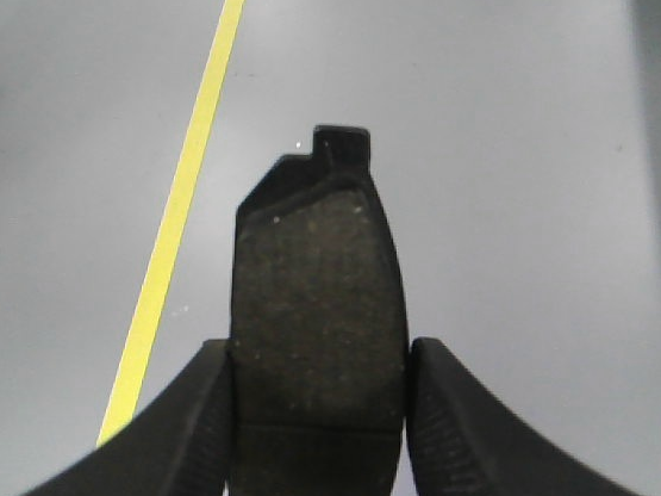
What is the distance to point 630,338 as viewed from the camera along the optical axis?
1078mm

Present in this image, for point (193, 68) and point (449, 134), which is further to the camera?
point (193, 68)

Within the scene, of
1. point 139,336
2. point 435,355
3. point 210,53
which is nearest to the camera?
point 435,355

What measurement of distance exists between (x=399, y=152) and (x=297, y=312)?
123.5cm

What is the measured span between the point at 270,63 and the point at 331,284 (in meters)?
1.464

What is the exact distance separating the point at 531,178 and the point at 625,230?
8.15 inches

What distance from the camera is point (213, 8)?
5.304 feet

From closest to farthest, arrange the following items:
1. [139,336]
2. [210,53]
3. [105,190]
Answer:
[139,336]
[105,190]
[210,53]

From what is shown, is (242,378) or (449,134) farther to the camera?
(449,134)

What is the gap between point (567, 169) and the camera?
4.100 feet

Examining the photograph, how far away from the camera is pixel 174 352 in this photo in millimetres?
1172

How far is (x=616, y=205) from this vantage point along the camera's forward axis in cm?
119.9

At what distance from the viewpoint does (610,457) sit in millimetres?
995

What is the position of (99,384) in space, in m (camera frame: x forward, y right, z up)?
(1.156, -0.449, -0.266)

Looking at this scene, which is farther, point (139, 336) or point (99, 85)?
point (99, 85)

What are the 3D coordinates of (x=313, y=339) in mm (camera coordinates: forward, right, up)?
(121, -3, -19)

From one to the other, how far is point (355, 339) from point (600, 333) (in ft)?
3.577

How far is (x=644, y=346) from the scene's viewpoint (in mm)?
1069

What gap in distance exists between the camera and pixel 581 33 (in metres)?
1.415

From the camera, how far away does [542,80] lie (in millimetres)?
1366

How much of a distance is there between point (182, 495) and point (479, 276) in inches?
44.51

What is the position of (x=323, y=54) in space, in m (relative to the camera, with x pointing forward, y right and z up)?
(1.489, -0.017, 0.492)
